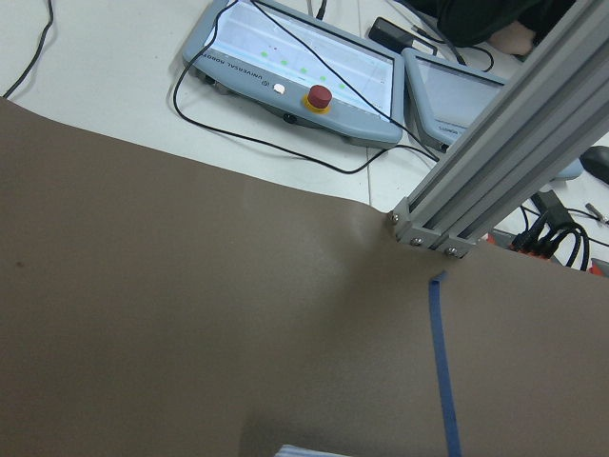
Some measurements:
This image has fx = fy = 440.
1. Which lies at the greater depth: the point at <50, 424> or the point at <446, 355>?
The point at <446, 355>
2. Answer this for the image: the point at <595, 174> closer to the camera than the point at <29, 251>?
No
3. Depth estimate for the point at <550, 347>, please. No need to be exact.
Roughly 35cm
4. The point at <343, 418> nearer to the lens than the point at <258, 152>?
Yes
